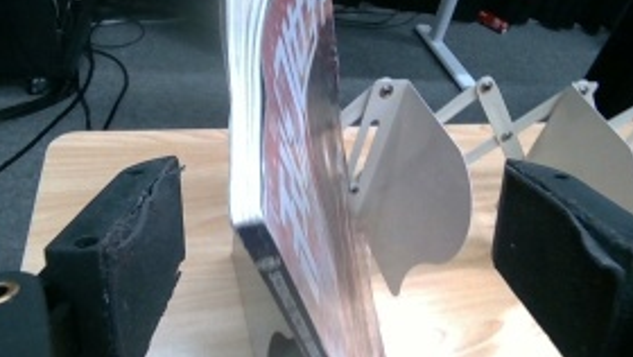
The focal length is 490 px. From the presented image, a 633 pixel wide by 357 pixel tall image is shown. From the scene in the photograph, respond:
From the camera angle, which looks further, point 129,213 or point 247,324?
point 247,324

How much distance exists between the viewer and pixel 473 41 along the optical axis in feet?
7.338

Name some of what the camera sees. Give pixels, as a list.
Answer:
- magazine (299, 172)

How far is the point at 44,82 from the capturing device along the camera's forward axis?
1392mm

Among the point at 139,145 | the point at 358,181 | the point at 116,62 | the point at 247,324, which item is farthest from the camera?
the point at 116,62

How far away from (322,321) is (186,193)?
30.1cm

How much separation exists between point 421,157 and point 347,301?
0.130 metres

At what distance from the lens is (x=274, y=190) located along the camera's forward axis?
0.109 metres

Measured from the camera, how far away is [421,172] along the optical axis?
305 mm

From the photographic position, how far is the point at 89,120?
1.367 metres

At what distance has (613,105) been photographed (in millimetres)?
1495

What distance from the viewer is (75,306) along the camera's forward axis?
0.067 meters

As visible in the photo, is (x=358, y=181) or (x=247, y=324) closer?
(x=247, y=324)

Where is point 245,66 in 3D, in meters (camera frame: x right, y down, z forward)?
(-0.018, -0.028, 0.123)

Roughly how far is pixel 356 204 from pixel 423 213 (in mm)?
81

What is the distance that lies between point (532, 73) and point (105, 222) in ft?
7.511

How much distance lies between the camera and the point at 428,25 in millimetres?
2226

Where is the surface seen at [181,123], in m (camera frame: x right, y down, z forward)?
(-0.401, -0.165, 1.437)
